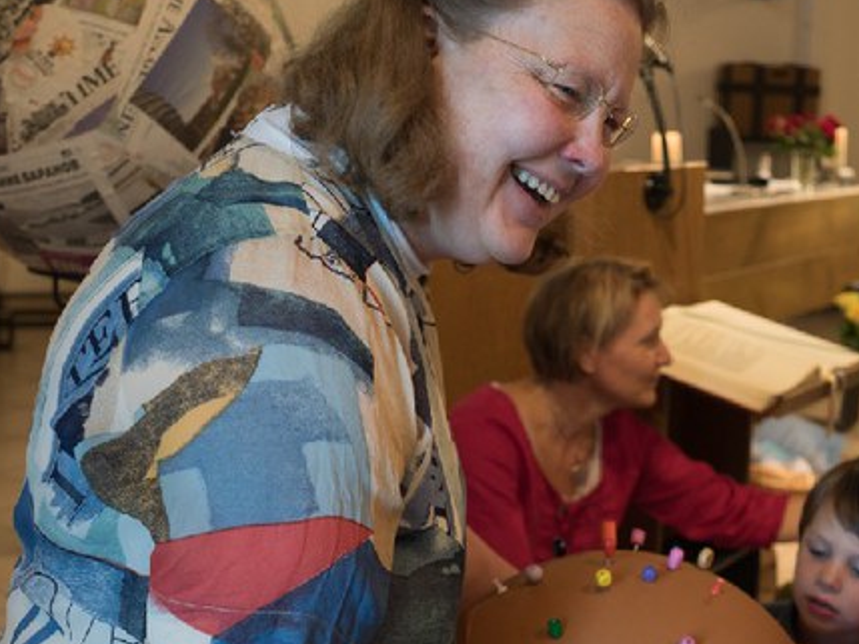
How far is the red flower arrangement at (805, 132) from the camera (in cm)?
727.3
